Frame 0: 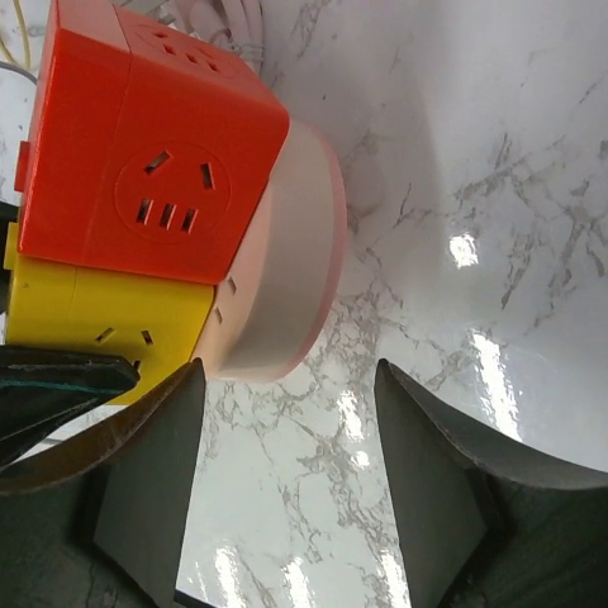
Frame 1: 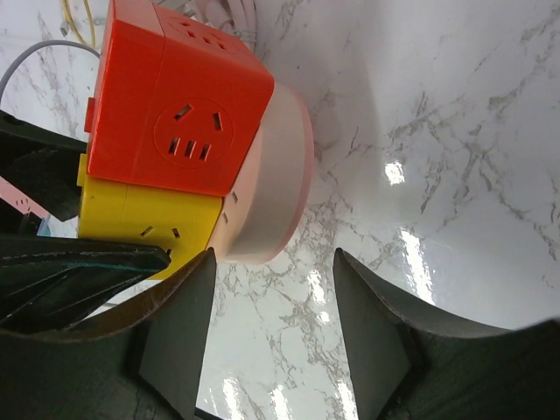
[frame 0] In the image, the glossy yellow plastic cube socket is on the left.
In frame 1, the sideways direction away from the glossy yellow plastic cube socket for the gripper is right.
